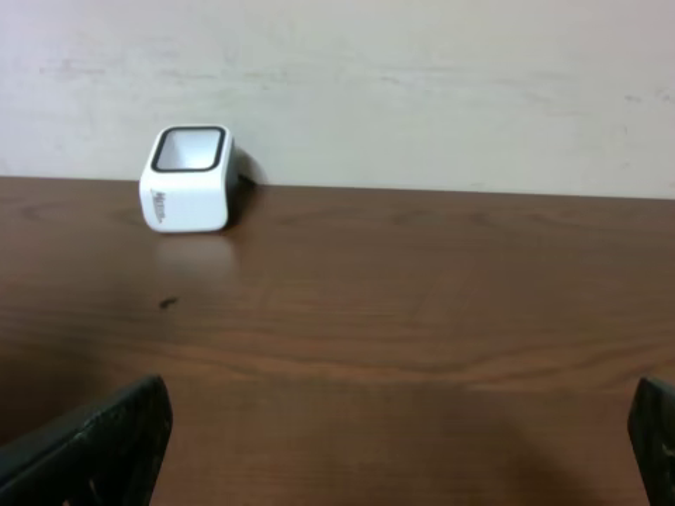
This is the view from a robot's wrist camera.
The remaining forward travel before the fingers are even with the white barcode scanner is 389 mm.
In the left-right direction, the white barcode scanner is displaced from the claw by 214 mm left.
